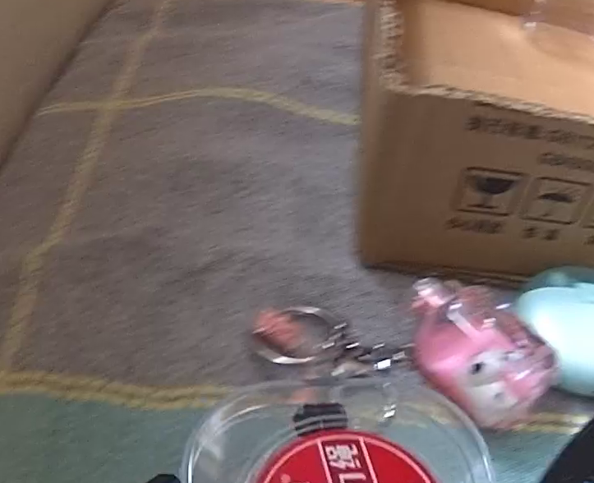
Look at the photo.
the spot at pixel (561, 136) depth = 17.2 centimetres
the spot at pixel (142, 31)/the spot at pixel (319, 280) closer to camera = The spot at pixel (319, 280)
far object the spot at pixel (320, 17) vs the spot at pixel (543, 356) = The spot at pixel (320, 17)
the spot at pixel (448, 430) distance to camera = 17.8 centimetres
